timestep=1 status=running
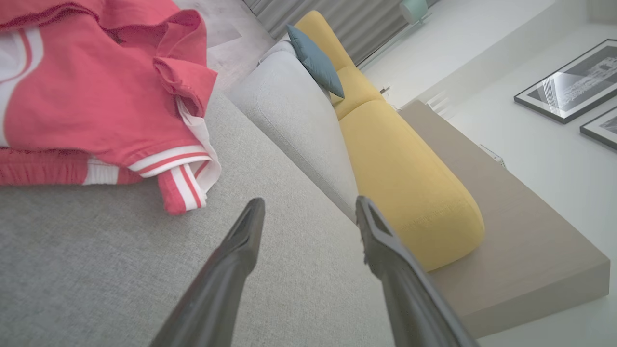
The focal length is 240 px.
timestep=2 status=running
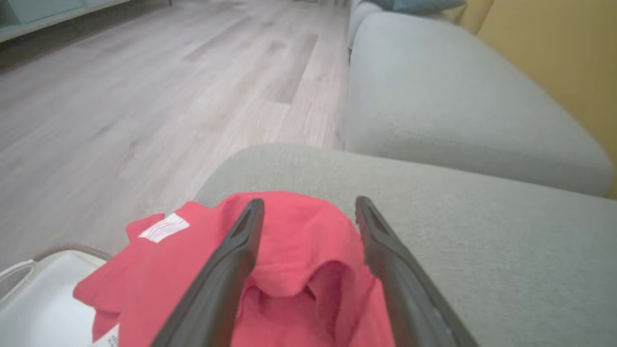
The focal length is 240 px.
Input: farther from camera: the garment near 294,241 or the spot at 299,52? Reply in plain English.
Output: It would be the spot at 299,52.
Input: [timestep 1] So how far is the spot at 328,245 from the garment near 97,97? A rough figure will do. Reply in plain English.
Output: About 1 foot apart.
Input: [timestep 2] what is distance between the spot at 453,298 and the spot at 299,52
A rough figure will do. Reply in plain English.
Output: Estimated: 6 feet.
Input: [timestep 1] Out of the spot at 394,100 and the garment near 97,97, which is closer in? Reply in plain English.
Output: The garment near 97,97 is the nearer one.
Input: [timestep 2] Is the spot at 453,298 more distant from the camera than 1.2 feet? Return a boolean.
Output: False
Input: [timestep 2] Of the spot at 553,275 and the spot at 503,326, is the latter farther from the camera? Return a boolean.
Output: False
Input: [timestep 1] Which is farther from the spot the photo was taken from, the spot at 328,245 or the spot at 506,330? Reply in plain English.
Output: The more distant is the spot at 506,330.
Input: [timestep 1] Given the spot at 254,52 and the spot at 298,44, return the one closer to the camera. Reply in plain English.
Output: The spot at 298,44 sits closer.
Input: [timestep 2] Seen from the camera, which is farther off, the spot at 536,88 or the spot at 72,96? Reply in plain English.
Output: That would be the spot at 72,96.
